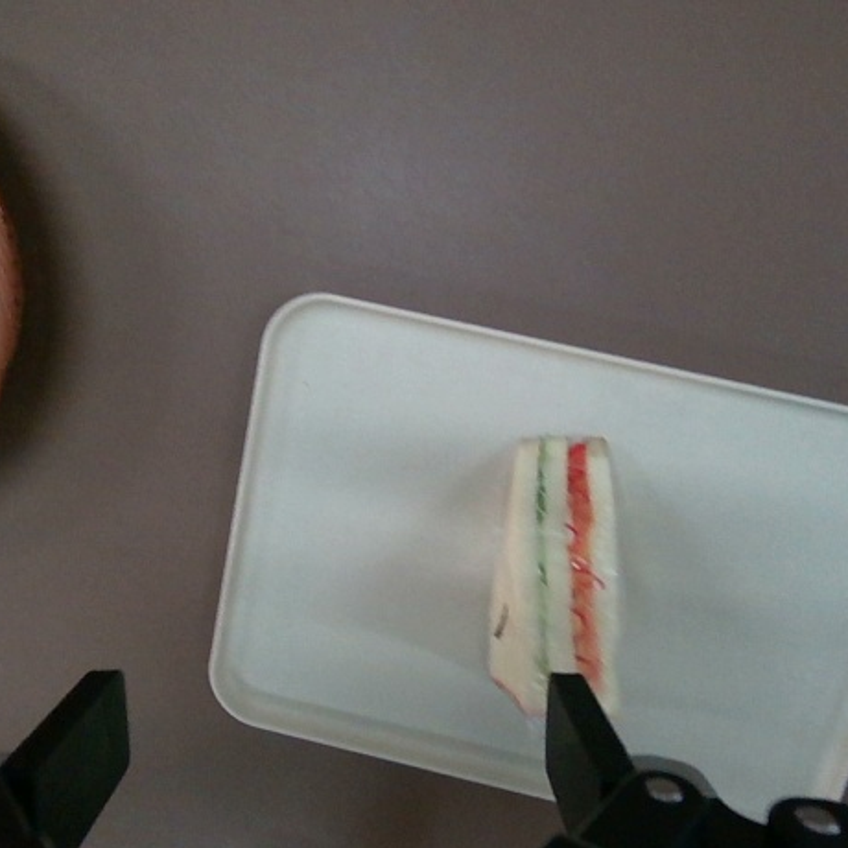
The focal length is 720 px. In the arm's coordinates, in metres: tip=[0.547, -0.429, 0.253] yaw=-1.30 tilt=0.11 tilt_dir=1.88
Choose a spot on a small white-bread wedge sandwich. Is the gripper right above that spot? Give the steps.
Small white-bread wedge sandwich: at (557, 577)
Spot straight below the gripper: (420, 469)
Offset right in the image ≈ 0.076 m
Offset up in the image ≈ -0.052 m
Image right, in the arm's axes = (cos(yaw), sin(yaw)) = (cos(-1.30), sin(-1.30)) = (0.267, -0.964)
Image up, in the arm's axes = (-sin(yaw), cos(yaw)) = (0.964, 0.267)
Move = offset right × image right + offset up × image up = 0.076 × (0.267, -0.964) + (-0.052) × (0.964, 0.267) = (-0.030, -0.087) m
Goal = tip + move = (0.547, -0.429) + (-0.030, -0.087) = (0.517, -0.516) m
Distance to move = √((-0.030)² + (-0.087)²) = 0.092 m
Lined up (within 0.02 m)? 0.092 ≥ 0.02, so no
